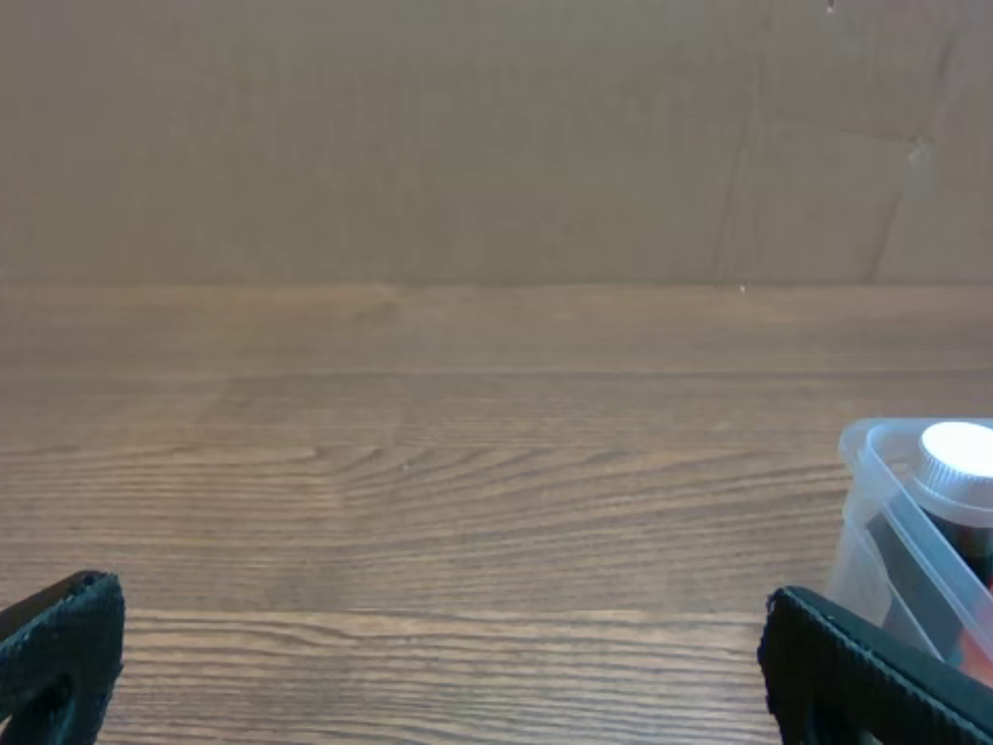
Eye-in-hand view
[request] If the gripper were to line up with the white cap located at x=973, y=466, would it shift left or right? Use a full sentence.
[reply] From the hand's current position, the white cap located at x=973, y=466 is to the right.
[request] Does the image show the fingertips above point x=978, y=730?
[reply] Yes.
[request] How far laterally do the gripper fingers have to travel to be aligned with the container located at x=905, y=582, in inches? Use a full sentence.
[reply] Centering the tool tip on the container located at x=905, y=582 calls for a sideways translation of 5.8 in right.
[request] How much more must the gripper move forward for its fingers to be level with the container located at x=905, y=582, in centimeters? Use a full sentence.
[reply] Depth-wise, along the approach, the container located at x=905, y=582 lies in front of the fingers by 9.0 cm.
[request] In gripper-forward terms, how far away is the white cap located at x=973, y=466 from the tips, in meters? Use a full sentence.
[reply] Along where the gripper points, the separation between its tips and the white cap located at x=973, y=466 is 0.101 m.
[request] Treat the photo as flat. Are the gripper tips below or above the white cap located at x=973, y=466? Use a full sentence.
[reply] The gripper tips appear below the white cap located at x=973, y=466 in the photo.
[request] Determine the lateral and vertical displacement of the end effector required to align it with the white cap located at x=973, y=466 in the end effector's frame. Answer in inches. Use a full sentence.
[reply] The in-plane displacement from the gripper axis to the white cap located at x=973, y=466 amounts to 6.4 in right and 1.7 in down.
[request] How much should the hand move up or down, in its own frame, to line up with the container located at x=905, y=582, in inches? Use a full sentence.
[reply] The gripper's vertical error to the container located at x=905, y=582, expressed in its own frame, is 3.1 in down.
